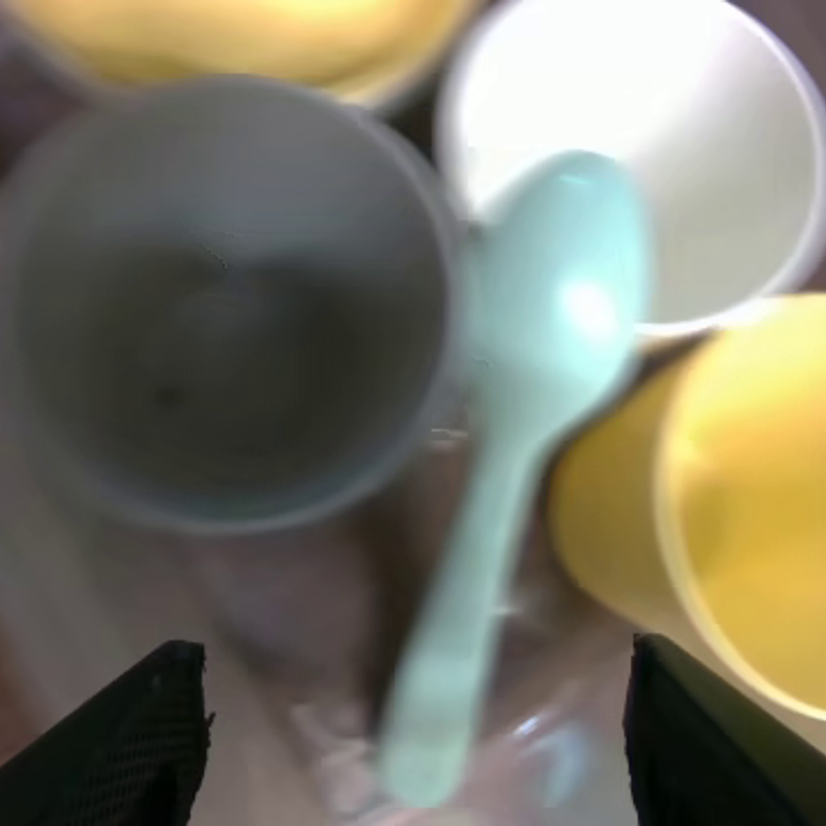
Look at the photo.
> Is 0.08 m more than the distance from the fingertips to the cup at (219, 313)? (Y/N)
N
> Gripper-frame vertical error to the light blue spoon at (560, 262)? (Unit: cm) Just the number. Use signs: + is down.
-4.0
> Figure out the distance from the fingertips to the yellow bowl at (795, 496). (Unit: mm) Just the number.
132
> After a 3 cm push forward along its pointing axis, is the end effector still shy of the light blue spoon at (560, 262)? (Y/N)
Y
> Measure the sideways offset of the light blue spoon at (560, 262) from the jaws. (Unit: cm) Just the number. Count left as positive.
-2.8
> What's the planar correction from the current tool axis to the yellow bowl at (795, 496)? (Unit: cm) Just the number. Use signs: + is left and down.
[-9.8, 2.6]
